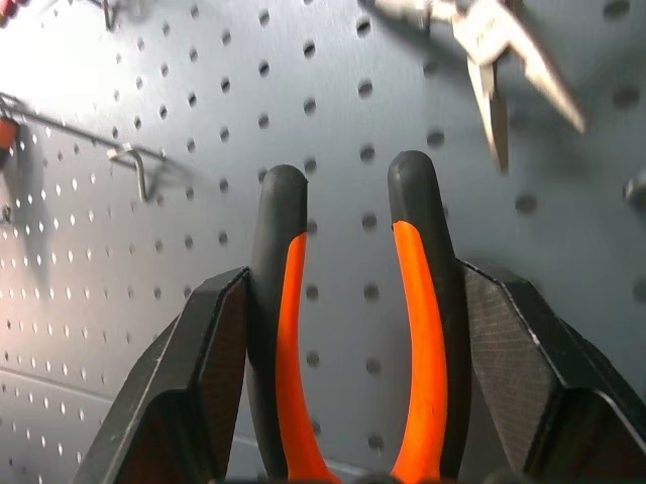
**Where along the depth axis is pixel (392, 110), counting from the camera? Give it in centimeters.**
15.0 centimeters or so.

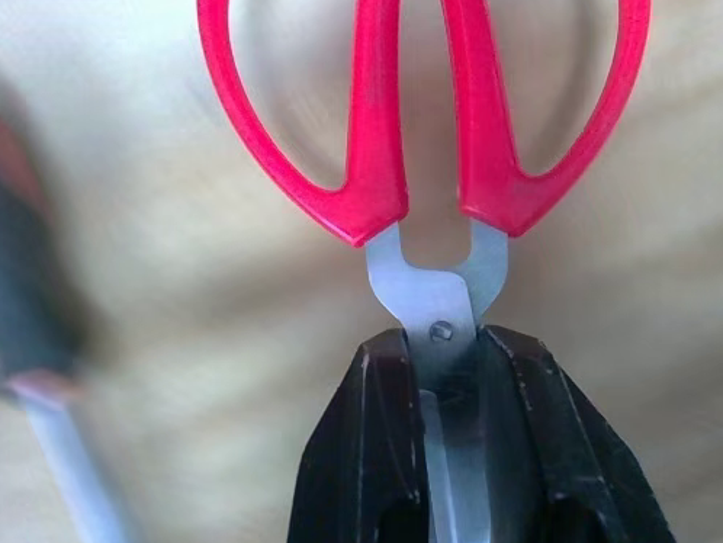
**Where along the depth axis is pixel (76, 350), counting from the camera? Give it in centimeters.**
12.5 centimeters or so.

